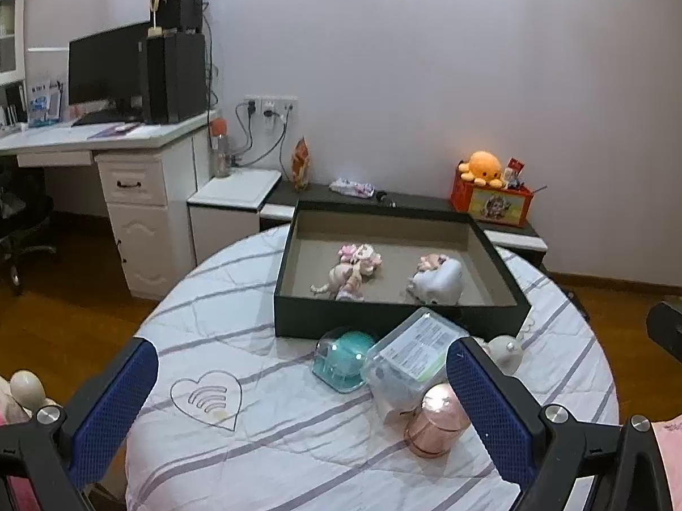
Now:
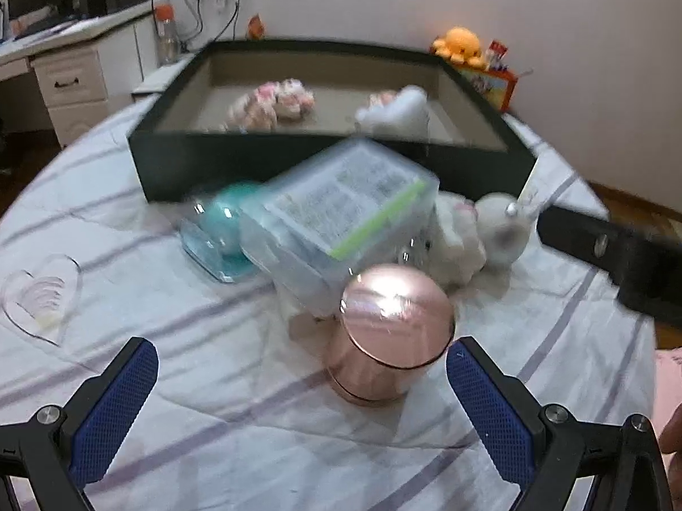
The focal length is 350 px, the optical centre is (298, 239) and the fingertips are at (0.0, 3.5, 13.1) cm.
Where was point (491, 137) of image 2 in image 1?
[506, 292]
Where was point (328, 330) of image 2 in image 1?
[408, 418]
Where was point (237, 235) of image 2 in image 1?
[357, 368]
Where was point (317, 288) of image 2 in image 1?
[406, 397]
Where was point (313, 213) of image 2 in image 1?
[405, 358]
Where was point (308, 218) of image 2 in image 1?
[403, 361]
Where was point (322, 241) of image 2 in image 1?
[411, 373]
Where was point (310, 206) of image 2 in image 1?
[403, 354]
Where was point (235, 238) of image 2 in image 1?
[353, 369]
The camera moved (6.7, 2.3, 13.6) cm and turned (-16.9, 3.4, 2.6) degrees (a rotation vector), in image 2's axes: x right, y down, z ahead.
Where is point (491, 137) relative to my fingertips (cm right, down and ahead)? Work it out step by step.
Same point in image 1: (506, 292)
Lens distortion: too large to triangulate
Estimated depth ≈ 25.9 cm
Right of the camera ≈ 16.5 cm
Down from the camera ≈ -8.8 cm
From the fingertips = (right, down, depth) - fingertips = (16.5, -8.8, 25.9) - (0.0, 3.5, 13.1) = (16.5, -12.3, 12.8) cm
Between the fingers? no
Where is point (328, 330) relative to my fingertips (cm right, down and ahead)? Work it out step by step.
Same point in image 1: (408, 418)
Lens distortion: too large to triangulate
Estimated depth ≈ 17.1 cm
Right of the camera = (x - centre x) · depth / focal length = (328 - 298) · 17.1 / 350 = 1.5 cm
Down from the camera = (y - centre y) · depth / focal length = (330 - 239) · 17.1 / 350 = 4.4 cm
From the fingertips = (right, down, depth) - fingertips = (1.5, 4.4, 17.1) - (0.0, 3.5, 13.1) = (1.5, 0.9, 4.0) cm
Between the fingers? no
